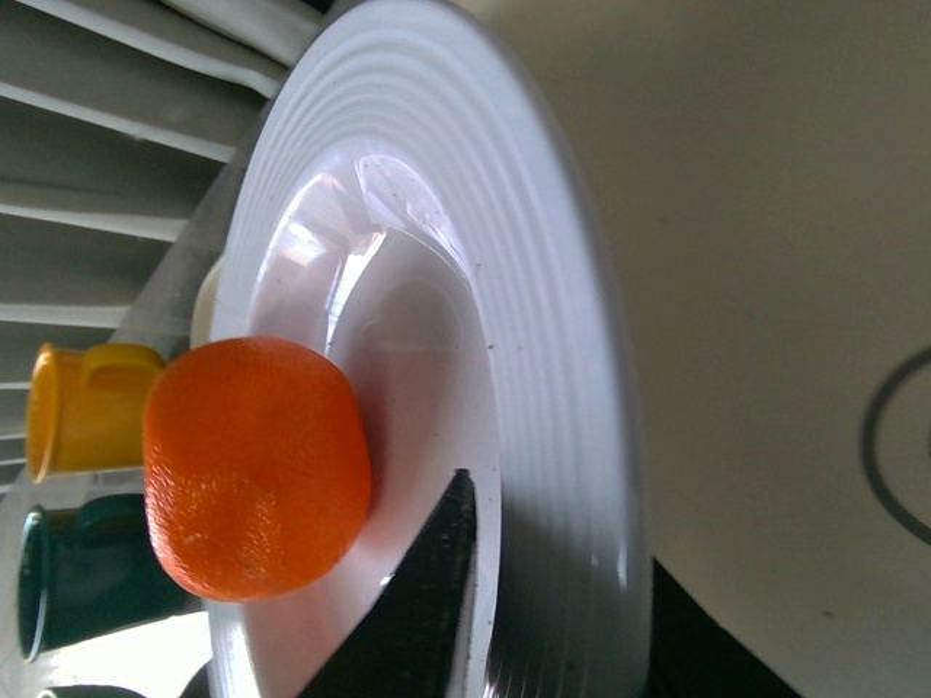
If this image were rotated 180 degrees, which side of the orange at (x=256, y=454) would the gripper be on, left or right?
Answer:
left
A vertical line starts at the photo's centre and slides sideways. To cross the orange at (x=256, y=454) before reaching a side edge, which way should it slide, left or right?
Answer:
left
